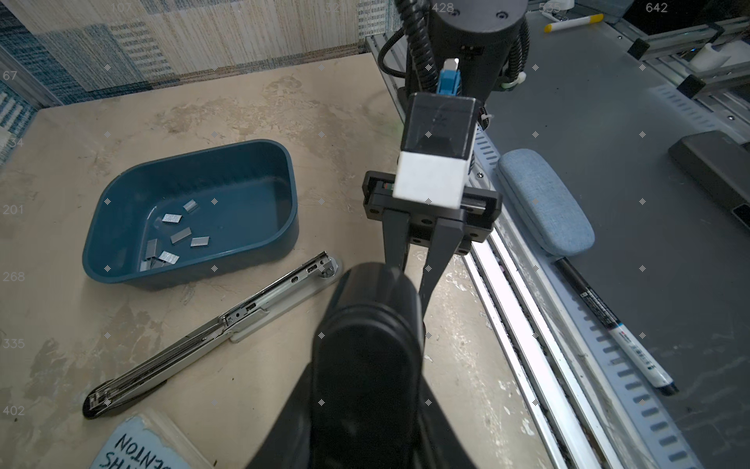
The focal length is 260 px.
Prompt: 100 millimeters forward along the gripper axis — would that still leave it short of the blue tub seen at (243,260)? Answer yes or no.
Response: Yes

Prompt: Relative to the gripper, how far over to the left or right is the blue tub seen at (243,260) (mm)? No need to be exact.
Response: Left 138 millimeters

